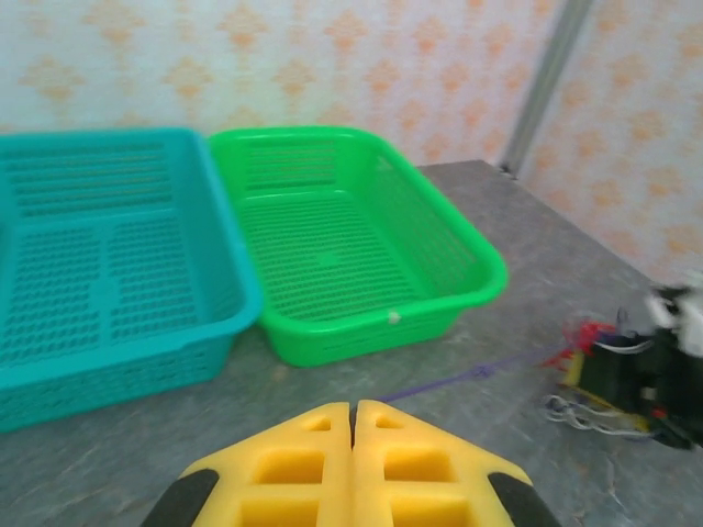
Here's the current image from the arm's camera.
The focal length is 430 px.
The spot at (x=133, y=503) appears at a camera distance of 30.9cm.
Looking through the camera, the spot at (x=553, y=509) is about 34.8cm away.
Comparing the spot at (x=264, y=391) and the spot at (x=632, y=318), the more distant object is the spot at (x=632, y=318).
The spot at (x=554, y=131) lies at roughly 82.1cm from the camera.
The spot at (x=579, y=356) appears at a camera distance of 38.4cm.
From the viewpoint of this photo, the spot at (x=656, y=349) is 32.7cm away.
